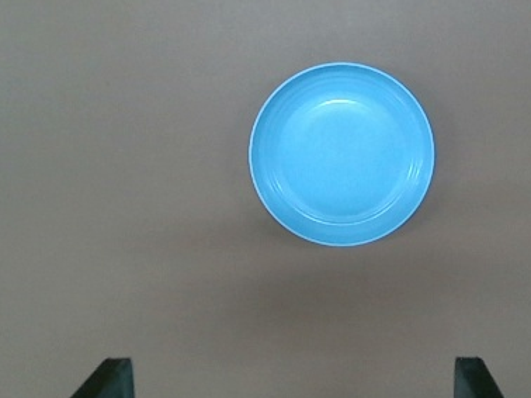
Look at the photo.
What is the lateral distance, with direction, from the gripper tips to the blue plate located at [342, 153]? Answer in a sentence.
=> The left/right gap between the gripper fingers and the blue plate measures 2 cm to the right.
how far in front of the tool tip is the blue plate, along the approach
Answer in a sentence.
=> Depth-wise, along the approach, the blue plate lies in front of the fingers by 44 cm.
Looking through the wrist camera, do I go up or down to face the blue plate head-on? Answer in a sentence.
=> Aiming the end effector at the blue plate requires, in the camera image, a move up.
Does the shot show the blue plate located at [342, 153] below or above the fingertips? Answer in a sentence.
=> The blue plate located at [342, 153] appears above the fingertips in the shot.
